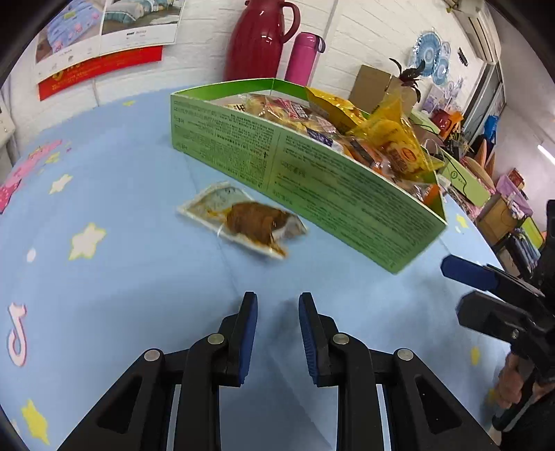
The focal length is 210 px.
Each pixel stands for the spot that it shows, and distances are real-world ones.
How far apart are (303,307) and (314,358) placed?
0.119 feet

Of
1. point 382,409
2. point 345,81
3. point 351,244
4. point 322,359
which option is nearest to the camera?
point 322,359

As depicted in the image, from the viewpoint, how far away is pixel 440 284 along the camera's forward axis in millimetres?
177

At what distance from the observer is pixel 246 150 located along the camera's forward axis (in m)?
0.166

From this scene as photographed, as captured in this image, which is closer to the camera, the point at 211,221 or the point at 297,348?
the point at 297,348

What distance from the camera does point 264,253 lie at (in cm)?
15.4

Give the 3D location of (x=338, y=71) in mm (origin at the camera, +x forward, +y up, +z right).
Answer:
(561, 624, 216)

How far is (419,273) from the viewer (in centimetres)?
17.8

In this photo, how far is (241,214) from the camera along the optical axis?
147 mm

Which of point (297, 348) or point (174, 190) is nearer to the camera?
point (297, 348)

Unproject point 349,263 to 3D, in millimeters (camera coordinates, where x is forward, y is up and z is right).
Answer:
(166, -16, 57)

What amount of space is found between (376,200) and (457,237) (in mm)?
235

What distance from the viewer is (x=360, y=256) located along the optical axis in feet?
0.569

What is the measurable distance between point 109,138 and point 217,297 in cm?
30.2

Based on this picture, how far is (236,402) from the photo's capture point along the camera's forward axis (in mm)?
92

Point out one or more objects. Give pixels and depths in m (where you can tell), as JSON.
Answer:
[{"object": "green cardboard box", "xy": [330, 187], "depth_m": 0.150}, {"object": "pink bottle", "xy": [304, 56]}, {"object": "clear snack packet", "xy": [250, 222]}, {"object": "red thermos", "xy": [258, 38]}]

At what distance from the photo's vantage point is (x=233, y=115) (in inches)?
5.79

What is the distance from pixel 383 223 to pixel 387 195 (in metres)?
0.024
